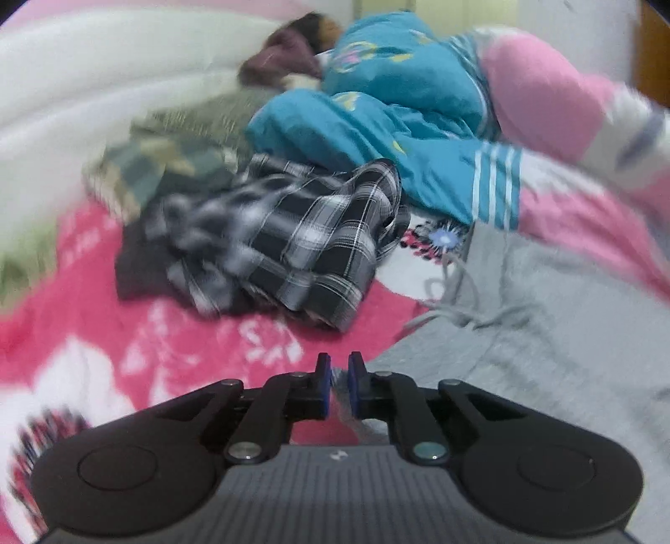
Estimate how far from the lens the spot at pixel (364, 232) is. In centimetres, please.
26.3
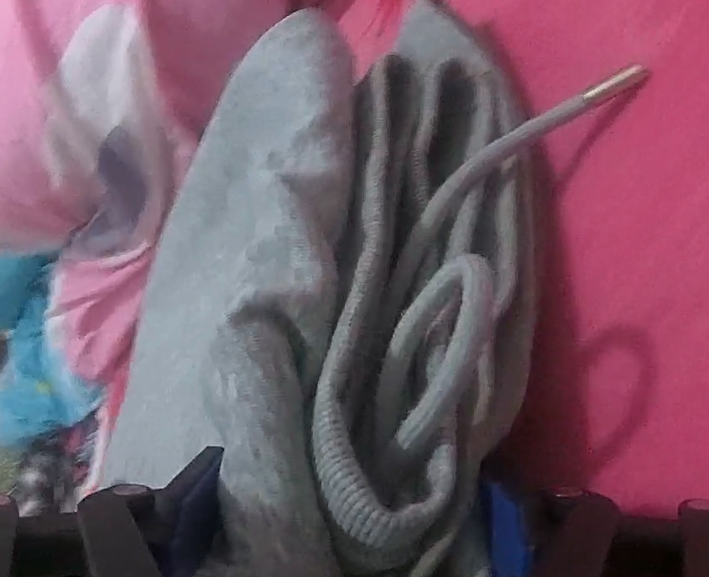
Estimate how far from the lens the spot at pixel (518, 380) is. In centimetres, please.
14.1
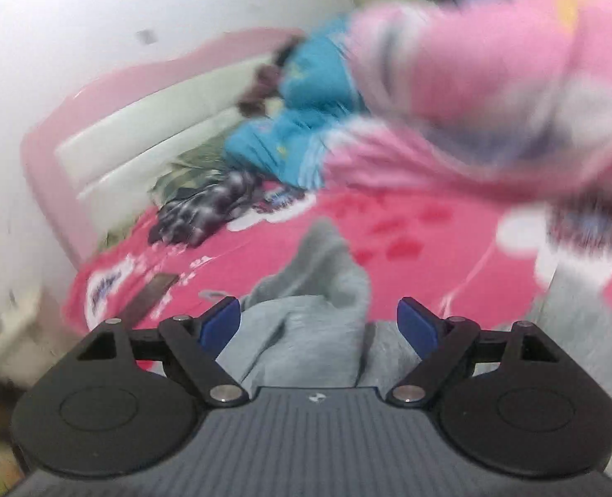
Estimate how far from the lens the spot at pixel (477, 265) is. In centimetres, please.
31.9
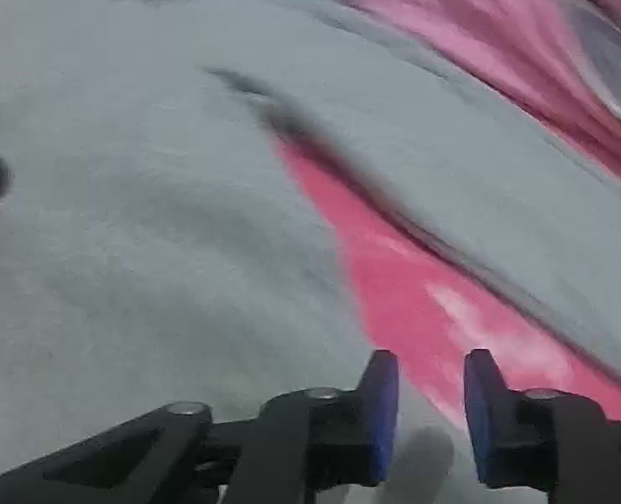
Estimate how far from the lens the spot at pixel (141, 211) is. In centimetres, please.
27.0
